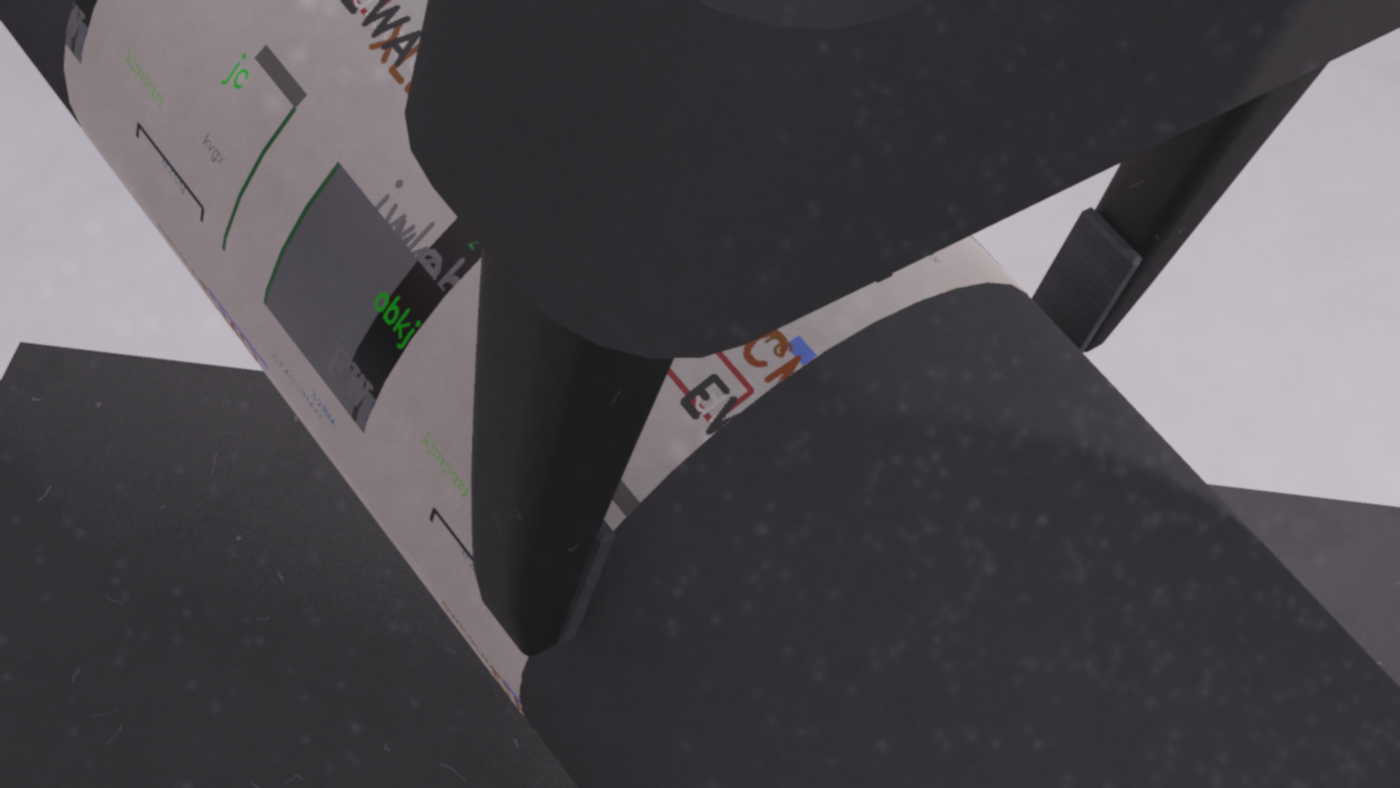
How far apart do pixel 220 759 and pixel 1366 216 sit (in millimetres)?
1441

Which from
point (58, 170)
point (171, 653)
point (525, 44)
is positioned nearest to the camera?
point (525, 44)

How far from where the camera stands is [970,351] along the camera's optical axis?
10.23 inches

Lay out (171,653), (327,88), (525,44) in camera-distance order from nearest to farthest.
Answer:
(525,44) → (327,88) → (171,653)

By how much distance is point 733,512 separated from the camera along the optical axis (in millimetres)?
249

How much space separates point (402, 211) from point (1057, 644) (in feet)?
0.320

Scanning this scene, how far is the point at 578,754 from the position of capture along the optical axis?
10.60 inches

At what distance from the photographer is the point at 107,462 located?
2.113 feet

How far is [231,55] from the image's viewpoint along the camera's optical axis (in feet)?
0.936

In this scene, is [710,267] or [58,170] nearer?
[710,267]

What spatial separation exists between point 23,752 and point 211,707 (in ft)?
0.165

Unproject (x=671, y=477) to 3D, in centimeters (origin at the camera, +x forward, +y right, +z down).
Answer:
(25.2, -0.3, 1.0)

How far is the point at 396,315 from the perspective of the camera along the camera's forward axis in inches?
10.69

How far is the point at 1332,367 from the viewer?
5.604 ft

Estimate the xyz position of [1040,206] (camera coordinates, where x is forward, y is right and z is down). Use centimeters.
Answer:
(183.3, 28.8, -15.9)

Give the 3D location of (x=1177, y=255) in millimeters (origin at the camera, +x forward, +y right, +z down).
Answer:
(1792, 395, -115)

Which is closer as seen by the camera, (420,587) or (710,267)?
(710,267)

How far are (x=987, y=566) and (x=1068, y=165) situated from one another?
6.0 centimetres

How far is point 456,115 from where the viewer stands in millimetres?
175

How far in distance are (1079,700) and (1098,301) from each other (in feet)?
0.249

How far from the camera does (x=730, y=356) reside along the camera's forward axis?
25.5 cm

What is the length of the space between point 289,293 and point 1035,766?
0.382ft

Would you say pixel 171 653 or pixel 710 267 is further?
pixel 171 653
